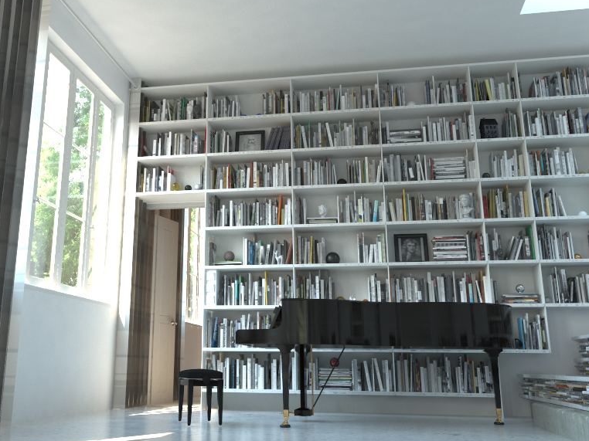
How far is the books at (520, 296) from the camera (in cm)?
591.8
